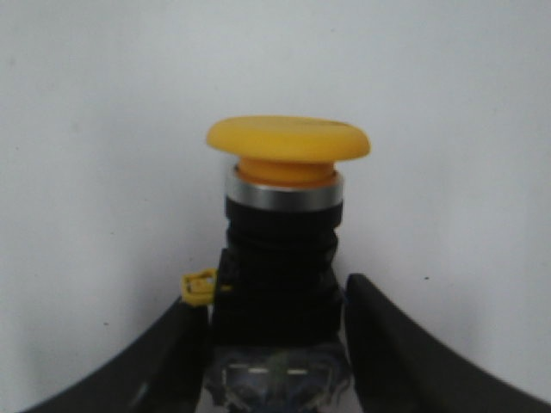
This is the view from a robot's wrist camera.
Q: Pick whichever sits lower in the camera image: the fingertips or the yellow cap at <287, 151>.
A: the fingertips
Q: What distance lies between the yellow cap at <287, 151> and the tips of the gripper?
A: approx. 4.8 centimeters
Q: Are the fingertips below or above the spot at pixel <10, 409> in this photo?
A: above
